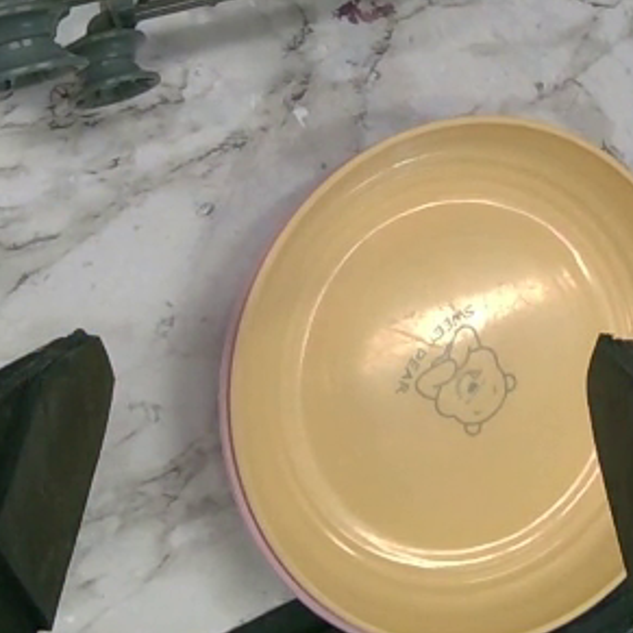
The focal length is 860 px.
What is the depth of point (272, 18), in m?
0.325
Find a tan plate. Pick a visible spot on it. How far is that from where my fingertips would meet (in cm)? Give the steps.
Where the fingertips would meet: at (347, 360), depth ≈ 14.9 cm
Tan plate: at (429, 307), depth ≈ 33.4 cm
Forward = object depth − fingertip depth = 33.4 − 14.9 = 18.5 cm
Right of the fingertips ≈ 2.4 cm
Down from the fingertips ≈ 0.3 cm
Distance = √(forward² + right² + down²) = √(18.5² + 2.4² + 0.3²) = 18.7 cm
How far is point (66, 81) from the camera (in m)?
0.293
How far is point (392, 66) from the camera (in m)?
0.345
